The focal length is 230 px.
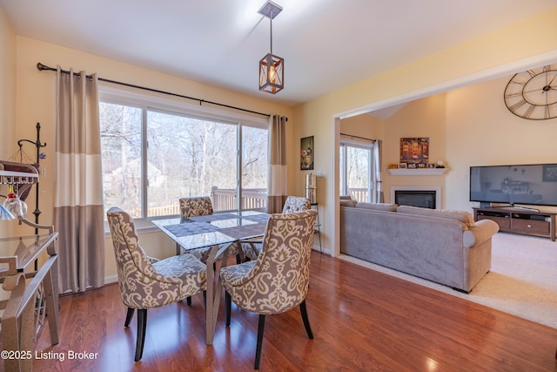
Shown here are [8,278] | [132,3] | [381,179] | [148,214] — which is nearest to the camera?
[8,278]

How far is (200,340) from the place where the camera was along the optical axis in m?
1.79

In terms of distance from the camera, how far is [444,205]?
19.8ft

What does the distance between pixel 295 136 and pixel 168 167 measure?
239 cm

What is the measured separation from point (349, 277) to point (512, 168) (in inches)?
190

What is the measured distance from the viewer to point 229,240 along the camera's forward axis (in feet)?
6.09

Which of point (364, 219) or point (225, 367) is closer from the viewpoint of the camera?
point (225, 367)

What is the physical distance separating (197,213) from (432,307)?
2829 millimetres

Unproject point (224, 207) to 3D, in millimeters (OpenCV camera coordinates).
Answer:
(-917, 367, 3916)

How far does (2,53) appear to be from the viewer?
6.33 ft

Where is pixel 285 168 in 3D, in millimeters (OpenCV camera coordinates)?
(138, -326, 4344)

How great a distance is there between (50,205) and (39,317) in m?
1.21

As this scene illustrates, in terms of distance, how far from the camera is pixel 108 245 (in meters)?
2.77

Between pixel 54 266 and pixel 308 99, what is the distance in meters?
3.93

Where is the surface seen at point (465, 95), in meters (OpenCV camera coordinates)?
(4.64, -2.25, 5.77)

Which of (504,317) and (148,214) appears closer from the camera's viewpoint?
(504,317)

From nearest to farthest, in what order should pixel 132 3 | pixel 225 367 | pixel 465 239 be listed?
1. pixel 225 367
2. pixel 132 3
3. pixel 465 239

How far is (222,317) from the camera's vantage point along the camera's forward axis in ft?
6.92

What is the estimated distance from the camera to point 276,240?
4.88 feet

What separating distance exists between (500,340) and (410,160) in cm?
523

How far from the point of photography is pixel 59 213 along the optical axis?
7.88 ft

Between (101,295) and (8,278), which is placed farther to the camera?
(101,295)

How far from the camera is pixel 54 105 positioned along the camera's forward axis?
247 cm
